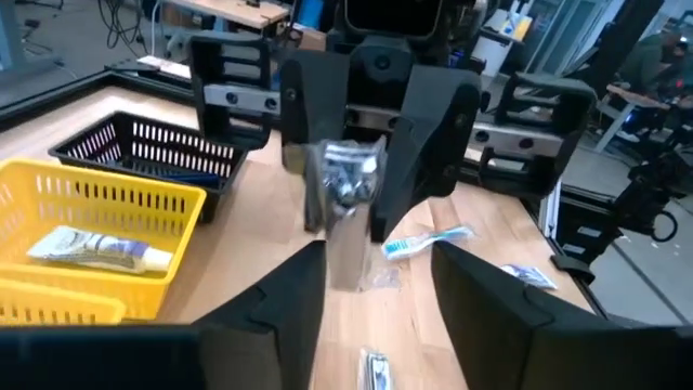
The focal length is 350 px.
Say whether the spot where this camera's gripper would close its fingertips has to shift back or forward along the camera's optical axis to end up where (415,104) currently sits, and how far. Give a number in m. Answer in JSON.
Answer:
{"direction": "forward", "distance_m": 0.034}

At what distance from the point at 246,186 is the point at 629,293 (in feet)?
7.976

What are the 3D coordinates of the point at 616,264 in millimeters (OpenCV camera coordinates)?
(1742, 434, 2259)

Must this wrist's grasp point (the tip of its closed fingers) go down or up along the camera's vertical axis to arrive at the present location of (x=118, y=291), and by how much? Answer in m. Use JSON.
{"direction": "down", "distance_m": 0.042}

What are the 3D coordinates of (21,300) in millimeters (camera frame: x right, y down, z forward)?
(-190, 59, 202)

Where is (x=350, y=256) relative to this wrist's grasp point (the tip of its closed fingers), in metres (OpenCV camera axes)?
(-0.010, 0.000, 0.008)

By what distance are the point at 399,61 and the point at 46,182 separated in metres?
0.312

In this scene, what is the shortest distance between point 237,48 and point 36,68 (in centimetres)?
300.6

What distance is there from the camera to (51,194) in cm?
29.8

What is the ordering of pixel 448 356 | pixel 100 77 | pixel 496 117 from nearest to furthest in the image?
1. pixel 496 117
2. pixel 448 356
3. pixel 100 77

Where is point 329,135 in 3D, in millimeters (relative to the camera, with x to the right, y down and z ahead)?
(-7, -23, 132)

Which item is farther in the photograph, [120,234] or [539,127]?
[120,234]

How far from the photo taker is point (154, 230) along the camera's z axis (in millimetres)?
324

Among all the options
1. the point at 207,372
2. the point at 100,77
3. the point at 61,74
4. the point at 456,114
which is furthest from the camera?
the point at 61,74

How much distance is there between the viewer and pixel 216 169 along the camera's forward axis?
0.426 m

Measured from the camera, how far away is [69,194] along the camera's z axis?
0.301m

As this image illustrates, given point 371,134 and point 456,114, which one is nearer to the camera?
point 456,114

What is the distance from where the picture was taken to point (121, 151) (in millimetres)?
404

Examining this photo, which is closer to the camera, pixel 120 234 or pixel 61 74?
pixel 120 234

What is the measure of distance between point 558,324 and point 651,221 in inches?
32.10

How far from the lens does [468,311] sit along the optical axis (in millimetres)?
81

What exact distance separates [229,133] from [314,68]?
74 mm

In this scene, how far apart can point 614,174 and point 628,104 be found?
3.814 feet

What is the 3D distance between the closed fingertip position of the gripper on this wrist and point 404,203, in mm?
27

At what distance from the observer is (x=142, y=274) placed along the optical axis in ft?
0.937

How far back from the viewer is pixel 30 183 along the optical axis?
0.290 metres

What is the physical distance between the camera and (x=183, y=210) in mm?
318
